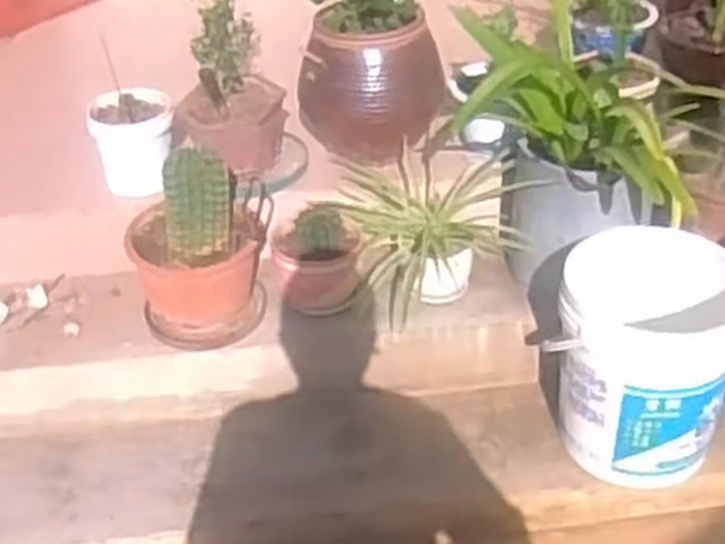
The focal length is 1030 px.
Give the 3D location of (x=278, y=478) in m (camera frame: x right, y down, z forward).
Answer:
(-0.151, 0.366, 1.829)

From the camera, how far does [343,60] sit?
193.7 cm

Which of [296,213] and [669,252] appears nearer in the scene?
[669,252]

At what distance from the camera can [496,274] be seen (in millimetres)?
1963

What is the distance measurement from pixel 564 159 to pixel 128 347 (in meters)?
0.85

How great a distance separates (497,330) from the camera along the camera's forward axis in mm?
1902

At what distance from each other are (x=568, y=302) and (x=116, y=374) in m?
0.81

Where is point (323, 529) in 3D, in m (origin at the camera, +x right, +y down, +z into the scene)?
(-0.068, 0.445, 1.788)

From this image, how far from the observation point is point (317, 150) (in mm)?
2074

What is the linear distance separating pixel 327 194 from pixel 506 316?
1.367 ft

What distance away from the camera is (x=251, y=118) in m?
1.96

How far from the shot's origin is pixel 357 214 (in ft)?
6.21

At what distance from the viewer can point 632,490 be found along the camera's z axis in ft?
5.75

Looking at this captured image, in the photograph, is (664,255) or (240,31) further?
(240,31)

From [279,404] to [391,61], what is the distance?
67.5 centimetres

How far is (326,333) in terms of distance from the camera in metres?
1.91

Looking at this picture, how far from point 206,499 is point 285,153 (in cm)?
72.5

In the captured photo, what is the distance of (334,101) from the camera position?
1977 mm

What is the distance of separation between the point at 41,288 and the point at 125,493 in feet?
1.47

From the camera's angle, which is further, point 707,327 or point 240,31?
point 240,31

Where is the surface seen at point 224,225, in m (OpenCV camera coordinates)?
(-0.241, -0.080, 1.786)
